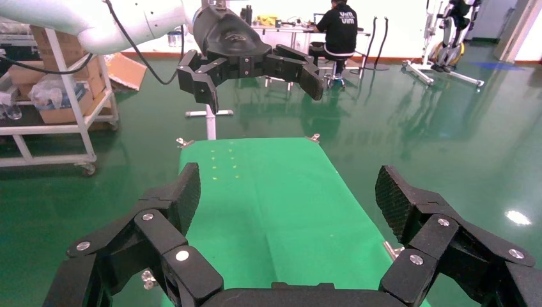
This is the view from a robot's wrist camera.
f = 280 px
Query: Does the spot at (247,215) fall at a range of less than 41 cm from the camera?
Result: no
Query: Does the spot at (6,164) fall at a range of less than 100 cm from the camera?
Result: no
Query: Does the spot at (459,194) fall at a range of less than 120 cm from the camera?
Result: no
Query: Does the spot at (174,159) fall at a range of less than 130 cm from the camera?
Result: no
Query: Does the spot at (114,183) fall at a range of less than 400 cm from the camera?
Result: yes
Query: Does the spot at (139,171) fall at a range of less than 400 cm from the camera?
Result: yes
